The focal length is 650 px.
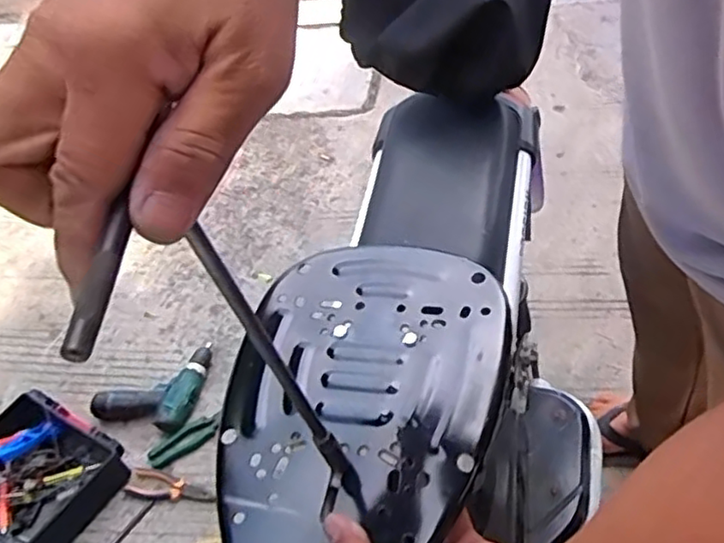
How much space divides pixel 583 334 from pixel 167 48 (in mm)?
1202

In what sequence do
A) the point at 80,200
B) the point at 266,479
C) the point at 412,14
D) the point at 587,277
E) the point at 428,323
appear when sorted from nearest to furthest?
the point at 80,200 → the point at 266,479 → the point at 428,323 → the point at 412,14 → the point at 587,277

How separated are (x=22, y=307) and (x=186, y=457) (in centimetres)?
64.6

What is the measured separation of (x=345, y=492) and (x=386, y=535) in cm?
4.2

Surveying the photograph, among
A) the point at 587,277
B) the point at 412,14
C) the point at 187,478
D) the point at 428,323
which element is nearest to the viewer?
the point at 428,323

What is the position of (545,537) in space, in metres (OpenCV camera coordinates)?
(0.228, 0.327, 0.786)

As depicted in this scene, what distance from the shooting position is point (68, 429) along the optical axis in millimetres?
1335

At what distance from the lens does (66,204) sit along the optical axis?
0.238m

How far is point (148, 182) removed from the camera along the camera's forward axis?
9.45 inches

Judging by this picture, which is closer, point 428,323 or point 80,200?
point 80,200

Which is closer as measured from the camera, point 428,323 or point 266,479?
point 266,479

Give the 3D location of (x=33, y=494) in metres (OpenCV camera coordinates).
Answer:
(-0.577, 0.399, 1.274)

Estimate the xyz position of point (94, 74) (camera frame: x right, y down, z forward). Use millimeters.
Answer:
(-86, -65, 226)

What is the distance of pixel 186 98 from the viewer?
240 millimetres

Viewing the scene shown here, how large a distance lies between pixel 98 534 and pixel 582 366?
0.929 m

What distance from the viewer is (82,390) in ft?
4.788

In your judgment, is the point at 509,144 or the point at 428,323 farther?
the point at 509,144

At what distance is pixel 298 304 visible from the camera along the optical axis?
1.906 feet

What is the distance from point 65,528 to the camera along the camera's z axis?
1.226 metres

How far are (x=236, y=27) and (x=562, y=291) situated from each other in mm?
1237

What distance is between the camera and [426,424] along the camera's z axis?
48.2cm

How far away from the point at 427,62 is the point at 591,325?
31.20 inches

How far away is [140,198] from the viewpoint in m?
0.241
